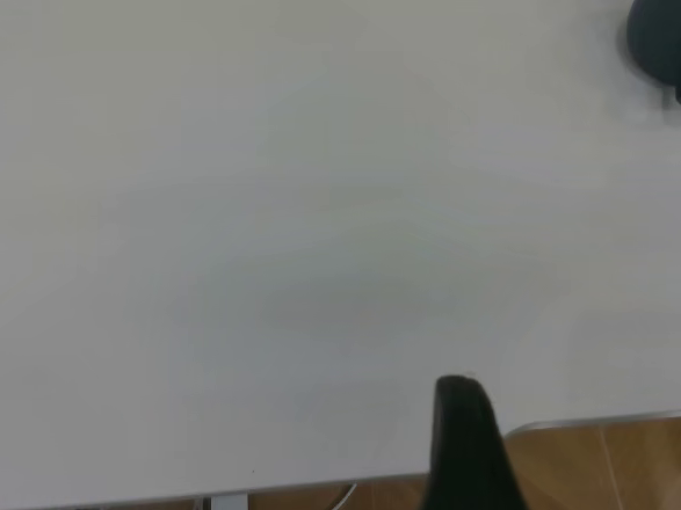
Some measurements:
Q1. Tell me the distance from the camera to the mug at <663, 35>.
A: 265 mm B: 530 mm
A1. B

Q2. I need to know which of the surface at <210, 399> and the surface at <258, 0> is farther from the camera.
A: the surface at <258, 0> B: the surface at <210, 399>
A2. A

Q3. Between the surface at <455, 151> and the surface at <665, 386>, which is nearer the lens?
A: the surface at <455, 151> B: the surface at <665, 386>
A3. B

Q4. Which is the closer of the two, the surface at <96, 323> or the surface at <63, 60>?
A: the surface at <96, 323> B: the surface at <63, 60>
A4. A

